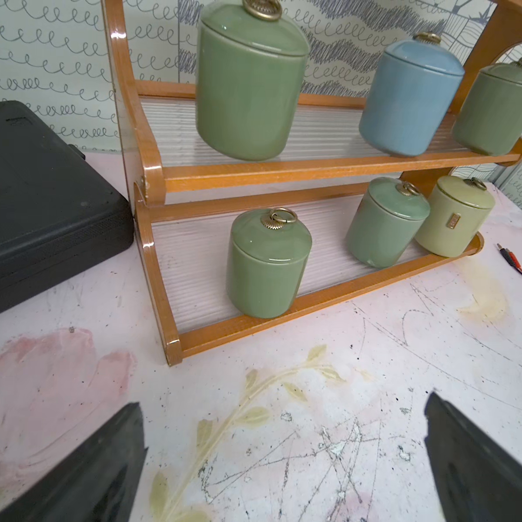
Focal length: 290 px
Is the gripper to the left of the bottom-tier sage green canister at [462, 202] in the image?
Yep.
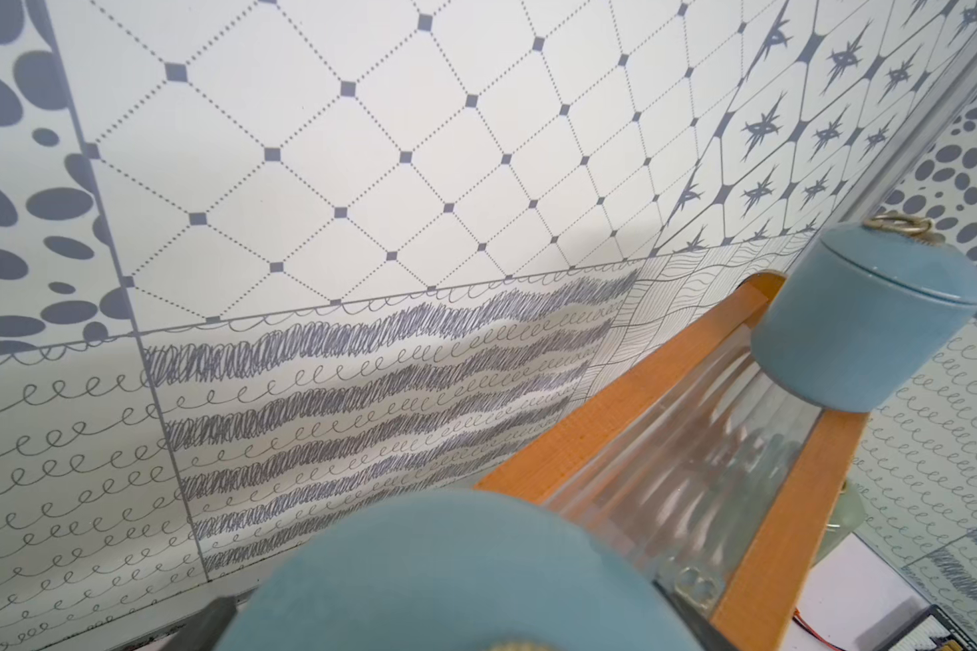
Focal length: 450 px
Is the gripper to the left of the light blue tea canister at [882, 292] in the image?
Yep.
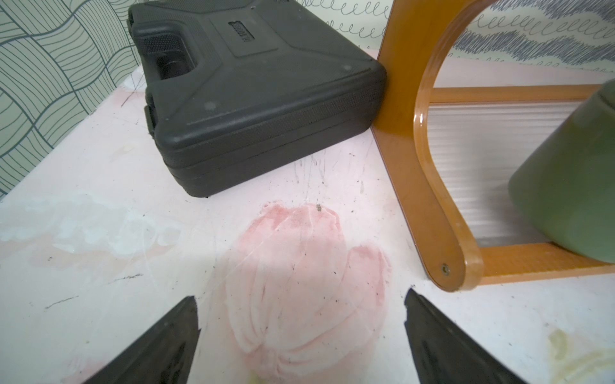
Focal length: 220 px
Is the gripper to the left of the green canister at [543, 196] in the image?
Yep.
